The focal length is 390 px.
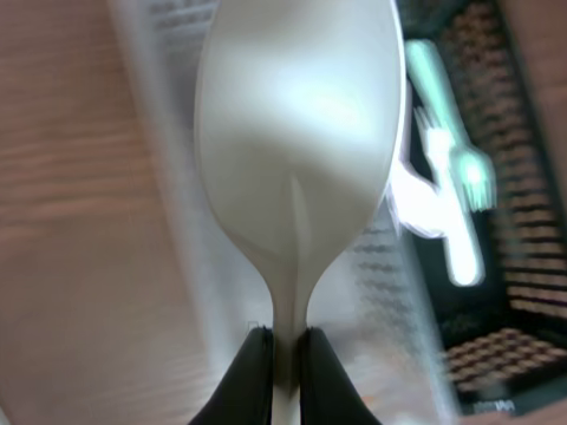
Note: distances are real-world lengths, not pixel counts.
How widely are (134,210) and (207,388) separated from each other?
0.152 metres

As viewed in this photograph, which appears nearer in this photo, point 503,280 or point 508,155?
point 508,155

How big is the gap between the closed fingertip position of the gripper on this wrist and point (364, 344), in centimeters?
24.6

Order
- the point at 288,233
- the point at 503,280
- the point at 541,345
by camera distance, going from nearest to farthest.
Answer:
the point at 288,233
the point at 541,345
the point at 503,280

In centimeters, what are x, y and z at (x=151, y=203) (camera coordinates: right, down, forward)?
(-10.4, -0.7, 30.5)

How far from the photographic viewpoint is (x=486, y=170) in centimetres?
30.4

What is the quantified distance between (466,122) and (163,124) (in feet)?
0.803

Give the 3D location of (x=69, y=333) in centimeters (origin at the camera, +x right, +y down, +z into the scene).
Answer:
(-16.2, 9.2, 28.9)

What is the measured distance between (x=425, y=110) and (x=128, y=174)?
25.2cm

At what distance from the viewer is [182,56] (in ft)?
1.043

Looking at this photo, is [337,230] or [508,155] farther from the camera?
[508,155]

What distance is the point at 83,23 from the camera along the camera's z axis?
308mm

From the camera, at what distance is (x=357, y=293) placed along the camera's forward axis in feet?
1.057

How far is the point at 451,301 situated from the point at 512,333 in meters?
0.050

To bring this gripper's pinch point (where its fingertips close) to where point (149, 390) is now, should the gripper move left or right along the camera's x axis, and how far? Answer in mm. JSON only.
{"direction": "left", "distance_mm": 103}

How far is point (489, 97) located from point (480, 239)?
11.7 cm

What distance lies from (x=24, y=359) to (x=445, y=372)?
311mm

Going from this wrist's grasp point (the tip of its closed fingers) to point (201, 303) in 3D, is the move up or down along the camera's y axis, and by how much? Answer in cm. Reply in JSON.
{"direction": "down", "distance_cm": 3.9}

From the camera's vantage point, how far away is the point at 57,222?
29.4cm

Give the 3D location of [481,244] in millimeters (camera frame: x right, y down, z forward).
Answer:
(169, 28, 326)

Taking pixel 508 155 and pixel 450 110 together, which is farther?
pixel 450 110

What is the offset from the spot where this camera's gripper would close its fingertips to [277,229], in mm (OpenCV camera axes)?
(-1, -30, -7)

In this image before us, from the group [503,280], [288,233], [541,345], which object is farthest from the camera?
[503,280]

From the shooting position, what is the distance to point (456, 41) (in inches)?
11.70

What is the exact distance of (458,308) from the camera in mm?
325

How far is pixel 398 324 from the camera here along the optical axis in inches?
10.25

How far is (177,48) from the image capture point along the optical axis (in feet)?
1.043
